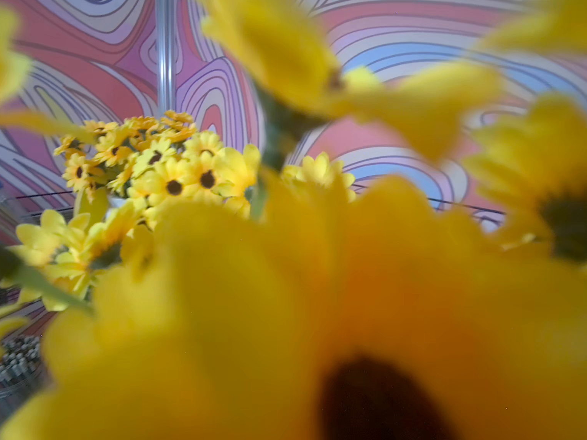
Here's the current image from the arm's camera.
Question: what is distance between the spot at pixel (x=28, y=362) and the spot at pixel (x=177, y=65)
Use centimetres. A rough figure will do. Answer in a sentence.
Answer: The spot at pixel (x=28, y=362) and the spot at pixel (x=177, y=65) are 70 cm apart.

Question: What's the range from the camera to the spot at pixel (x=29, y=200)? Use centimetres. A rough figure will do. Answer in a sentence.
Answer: The distance between the lens and the spot at pixel (x=29, y=200) is 47 cm.

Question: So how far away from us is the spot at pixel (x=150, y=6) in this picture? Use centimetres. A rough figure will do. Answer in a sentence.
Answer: The spot at pixel (x=150, y=6) appears at a camera distance of 59 cm.

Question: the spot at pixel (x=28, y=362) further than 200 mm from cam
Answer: Yes.

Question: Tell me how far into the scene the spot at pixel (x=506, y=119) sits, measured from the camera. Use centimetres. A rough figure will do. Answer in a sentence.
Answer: The camera sees the spot at pixel (x=506, y=119) at a depth of 8 cm.

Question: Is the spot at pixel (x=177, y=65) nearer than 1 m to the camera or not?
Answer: Yes.

